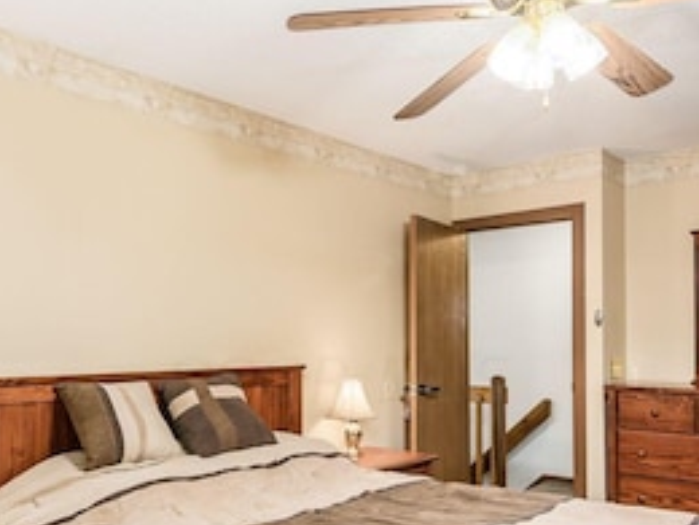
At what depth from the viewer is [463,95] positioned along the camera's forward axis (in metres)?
3.42

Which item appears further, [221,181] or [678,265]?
[678,265]

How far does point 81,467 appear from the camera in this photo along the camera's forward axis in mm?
2406

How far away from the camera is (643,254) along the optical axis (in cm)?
443

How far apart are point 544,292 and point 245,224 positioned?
3.38 m

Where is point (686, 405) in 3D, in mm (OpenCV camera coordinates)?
(1774, 772, 3702)

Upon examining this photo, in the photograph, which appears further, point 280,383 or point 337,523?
point 280,383

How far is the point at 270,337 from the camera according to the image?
3.57 meters

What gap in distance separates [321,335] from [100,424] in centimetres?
158

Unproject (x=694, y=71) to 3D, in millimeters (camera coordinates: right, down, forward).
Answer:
(1423, -754, 3136)

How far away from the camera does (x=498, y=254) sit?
20.6 feet

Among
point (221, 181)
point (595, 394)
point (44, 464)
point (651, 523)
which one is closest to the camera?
point (651, 523)

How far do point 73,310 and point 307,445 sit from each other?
110 cm

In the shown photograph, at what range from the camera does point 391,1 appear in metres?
2.49

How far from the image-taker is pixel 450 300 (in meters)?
4.52

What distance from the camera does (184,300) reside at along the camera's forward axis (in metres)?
3.18

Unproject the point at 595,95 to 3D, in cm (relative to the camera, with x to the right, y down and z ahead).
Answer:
(111, -72, 342)

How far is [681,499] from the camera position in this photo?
3.65 meters

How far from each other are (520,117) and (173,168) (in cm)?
172

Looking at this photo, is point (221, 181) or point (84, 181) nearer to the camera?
point (84, 181)

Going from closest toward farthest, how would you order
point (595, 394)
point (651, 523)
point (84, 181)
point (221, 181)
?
point (651, 523) → point (84, 181) → point (221, 181) → point (595, 394)

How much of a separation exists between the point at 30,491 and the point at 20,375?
0.53 meters

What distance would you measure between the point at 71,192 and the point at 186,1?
2.87 feet
